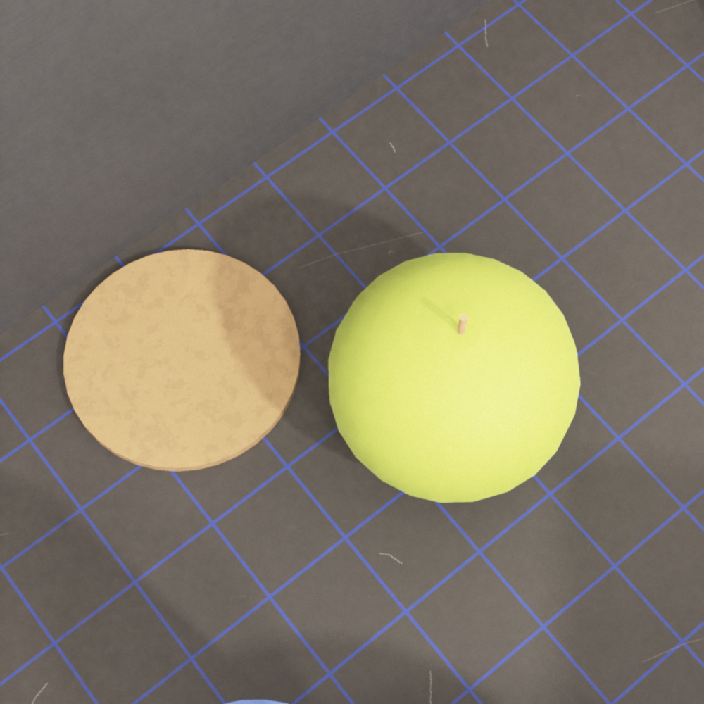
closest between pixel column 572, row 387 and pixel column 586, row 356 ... pixel column 572, row 387
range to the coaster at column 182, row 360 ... 457 millimeters
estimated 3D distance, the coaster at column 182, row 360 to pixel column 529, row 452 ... 138 millimeters
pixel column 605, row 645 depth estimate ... 420 millimeters
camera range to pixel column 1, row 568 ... 432 millimeters
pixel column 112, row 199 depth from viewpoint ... 446 millimeters
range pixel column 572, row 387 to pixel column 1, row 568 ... 204 millimeters
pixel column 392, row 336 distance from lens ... 385 millimeters
